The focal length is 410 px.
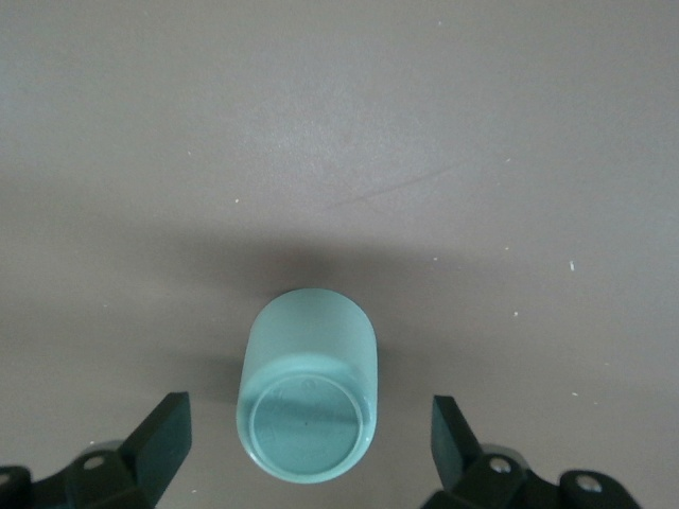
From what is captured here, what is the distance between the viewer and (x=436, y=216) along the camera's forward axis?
23.4cm

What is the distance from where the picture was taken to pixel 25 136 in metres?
0.226

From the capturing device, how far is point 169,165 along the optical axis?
0.751 feet

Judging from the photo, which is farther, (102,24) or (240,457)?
(240,457)

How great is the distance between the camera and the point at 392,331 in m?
0.243

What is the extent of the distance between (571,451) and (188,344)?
0.245m

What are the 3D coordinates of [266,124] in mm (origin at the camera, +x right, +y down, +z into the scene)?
(-42, -73, 226)

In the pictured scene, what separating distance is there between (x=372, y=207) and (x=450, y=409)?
0.127 m

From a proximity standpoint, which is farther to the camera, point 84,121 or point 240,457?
point 240,457

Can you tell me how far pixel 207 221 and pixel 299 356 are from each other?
11.1 cm

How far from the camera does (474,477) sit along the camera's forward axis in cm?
10.1

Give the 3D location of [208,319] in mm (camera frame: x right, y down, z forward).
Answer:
(-79, 37, 241)

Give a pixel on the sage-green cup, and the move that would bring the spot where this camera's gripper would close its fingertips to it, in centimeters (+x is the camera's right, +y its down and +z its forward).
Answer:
(307, 398), offset (-0.3, -0.4, -0.3)

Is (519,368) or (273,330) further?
(519,368)

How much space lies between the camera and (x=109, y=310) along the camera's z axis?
24.0 cm

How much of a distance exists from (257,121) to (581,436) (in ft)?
0.891

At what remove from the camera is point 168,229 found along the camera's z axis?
0.234 meters

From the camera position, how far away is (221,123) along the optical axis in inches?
8.90
